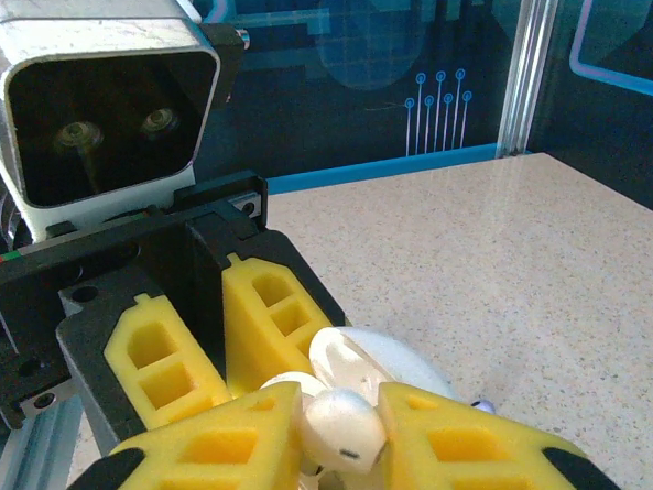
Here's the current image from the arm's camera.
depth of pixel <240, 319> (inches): 5
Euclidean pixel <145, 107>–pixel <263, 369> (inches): 3
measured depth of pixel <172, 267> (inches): 5
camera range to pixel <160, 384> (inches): 4
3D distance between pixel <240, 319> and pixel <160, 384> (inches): 1
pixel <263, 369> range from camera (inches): 5
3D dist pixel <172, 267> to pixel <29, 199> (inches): 2
